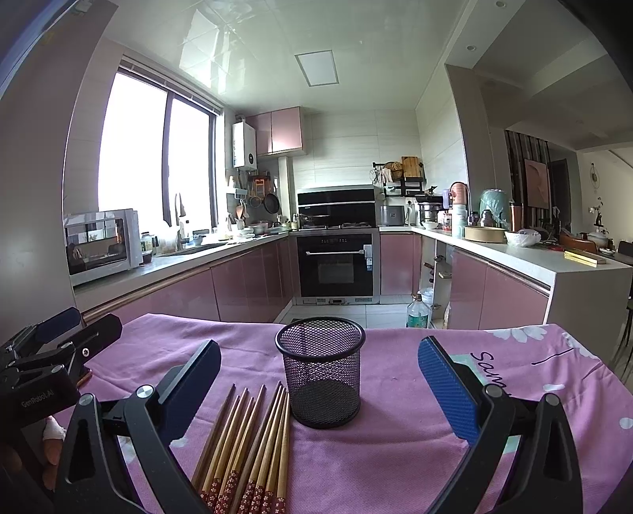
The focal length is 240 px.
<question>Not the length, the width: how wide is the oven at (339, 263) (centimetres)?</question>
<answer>82.5 cm</answer>
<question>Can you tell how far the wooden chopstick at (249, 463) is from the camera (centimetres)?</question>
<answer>16.8 cm</answer>
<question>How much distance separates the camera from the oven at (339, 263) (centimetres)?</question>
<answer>244.8 cm</answer>
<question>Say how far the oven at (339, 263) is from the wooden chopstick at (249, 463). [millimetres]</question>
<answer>2315 mm</answer>
